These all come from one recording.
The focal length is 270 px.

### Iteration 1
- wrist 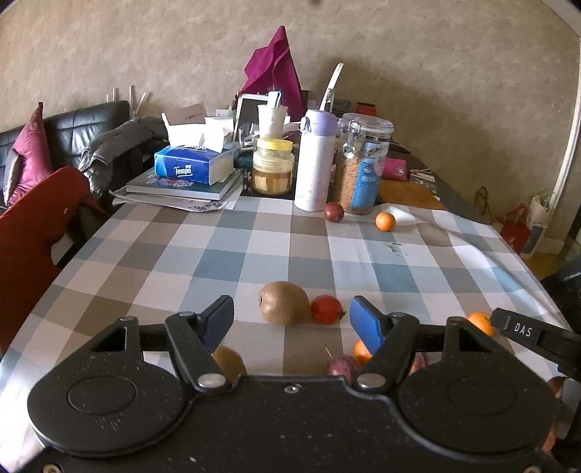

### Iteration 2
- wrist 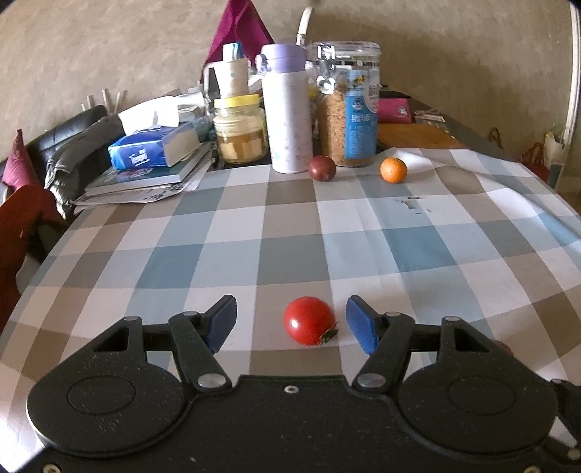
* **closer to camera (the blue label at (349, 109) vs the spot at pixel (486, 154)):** the blue label at (349, 109)
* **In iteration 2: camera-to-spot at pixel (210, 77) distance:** 67.7 cm
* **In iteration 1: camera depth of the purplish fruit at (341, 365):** 22.4 cm
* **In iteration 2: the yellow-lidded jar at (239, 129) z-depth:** 40.4 cm
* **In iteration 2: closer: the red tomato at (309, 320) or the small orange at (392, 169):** the red tomato
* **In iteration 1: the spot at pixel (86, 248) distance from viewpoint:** 36.0 cm
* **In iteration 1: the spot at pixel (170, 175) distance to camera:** 55.7 cm
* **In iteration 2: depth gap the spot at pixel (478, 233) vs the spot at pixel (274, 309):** 4.8 cm
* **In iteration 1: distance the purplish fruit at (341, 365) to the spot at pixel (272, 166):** 41.1 cm
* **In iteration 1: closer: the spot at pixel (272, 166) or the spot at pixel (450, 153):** the spot at pixel (272, 166)
